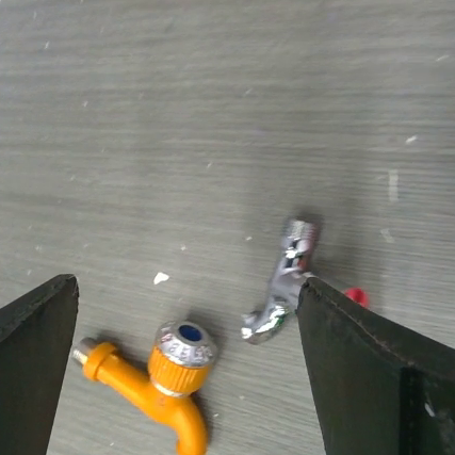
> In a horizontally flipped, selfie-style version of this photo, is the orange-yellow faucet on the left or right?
right
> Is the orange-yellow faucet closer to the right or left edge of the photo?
left
